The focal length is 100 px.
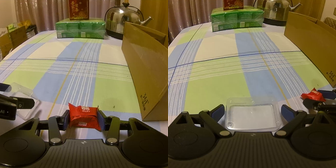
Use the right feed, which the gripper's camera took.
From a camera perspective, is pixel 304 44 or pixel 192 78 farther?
pixel 304 44

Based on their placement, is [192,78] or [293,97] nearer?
[293,97]

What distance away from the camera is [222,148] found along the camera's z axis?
0.151 feet

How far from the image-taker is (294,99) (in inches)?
7.71

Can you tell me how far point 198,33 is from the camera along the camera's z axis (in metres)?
0.394

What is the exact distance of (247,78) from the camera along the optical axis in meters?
0.228

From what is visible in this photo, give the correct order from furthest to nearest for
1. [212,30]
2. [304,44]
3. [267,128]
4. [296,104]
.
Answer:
1. [212,30]
2. [304,44]
3. [296,104]
4. [267,128]

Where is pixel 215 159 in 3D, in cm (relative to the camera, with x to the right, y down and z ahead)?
(-1.9, 4.0, 3.6)

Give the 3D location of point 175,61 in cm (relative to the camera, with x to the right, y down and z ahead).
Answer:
(-27.6, -8.1, 26.0)

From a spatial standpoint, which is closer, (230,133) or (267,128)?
(230,133)

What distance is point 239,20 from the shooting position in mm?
393

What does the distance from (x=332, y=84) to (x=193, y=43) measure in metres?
0.535

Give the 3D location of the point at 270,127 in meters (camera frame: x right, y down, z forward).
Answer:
(0.032, 0.078, 0.157)

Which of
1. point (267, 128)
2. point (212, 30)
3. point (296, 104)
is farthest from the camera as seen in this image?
point (212, 30)

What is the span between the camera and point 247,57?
0.917 feet

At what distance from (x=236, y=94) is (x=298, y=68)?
0.646ft

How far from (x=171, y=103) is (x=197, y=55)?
0.182 metres

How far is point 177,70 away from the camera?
23.5cm

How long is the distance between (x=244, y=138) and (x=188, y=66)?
0.281m

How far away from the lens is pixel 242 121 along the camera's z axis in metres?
0.162

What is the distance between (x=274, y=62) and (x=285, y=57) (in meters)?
0.054

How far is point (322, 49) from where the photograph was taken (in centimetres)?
22.8

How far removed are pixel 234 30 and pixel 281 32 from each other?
24.3cm
